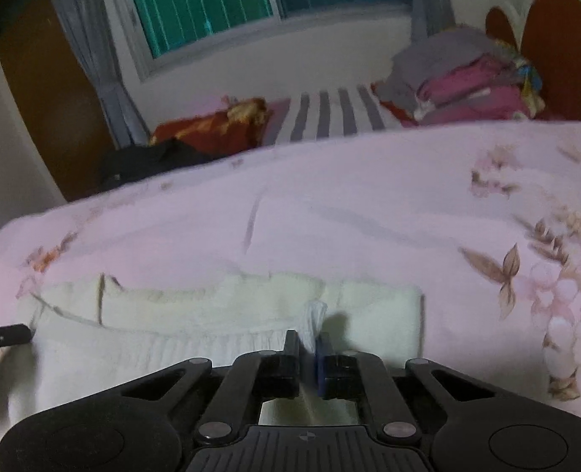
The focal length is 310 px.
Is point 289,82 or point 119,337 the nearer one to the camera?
point 119,337

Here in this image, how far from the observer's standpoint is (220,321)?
0.21 m

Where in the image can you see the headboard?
(560, 48)

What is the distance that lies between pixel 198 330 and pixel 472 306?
0.18 metres

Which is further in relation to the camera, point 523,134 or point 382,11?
point 382,11

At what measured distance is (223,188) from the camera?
1.155 ft

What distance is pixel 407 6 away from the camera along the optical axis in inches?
51.79

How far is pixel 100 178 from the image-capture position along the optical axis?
3.489 feet

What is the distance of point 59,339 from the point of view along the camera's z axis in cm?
23.3

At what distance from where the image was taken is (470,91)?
36.13 inches

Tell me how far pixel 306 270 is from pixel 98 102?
2.19 m

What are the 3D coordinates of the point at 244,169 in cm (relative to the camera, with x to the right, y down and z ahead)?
(-5.6, -8.2, 37.9)

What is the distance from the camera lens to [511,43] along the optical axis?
3.325ft

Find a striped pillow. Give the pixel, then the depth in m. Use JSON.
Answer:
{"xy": [332, 115], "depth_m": 1.268}

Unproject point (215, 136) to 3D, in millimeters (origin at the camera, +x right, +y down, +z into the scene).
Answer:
(-279, -370, 1106)

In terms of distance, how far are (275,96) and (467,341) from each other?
1.78 metres

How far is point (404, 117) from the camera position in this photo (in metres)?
1.08

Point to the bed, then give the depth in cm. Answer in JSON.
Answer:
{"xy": [370, 208], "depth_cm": 26.6}

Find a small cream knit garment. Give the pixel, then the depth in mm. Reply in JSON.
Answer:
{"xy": [231, 309], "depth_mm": 213}

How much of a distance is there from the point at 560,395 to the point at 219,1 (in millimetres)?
2019

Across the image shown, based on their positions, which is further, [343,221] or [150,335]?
[343,221]
